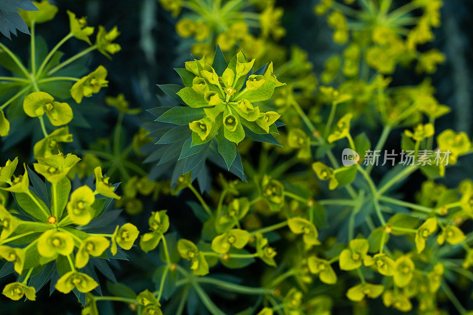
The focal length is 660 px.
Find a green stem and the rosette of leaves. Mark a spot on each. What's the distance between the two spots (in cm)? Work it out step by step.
Green stem: at (71, 59), depth ~ 27.3 cm
Rosette of leaves: at (213, 116), depth ~ 22.9 cm
Gap in the image plane ~ 6.6 cm
Depth gap = 27.3 - 22.9 = 4.4 cm
Distance = sqrt(gap in the image plane**2 + depth gap**2) = sqrt(6.6**2 + 4.4**2) = 7.9 cm
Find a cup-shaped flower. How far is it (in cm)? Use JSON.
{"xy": [47, 107], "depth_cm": 25.0}
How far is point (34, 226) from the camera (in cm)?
23.6
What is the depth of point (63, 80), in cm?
27.0
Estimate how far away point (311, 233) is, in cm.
26.8
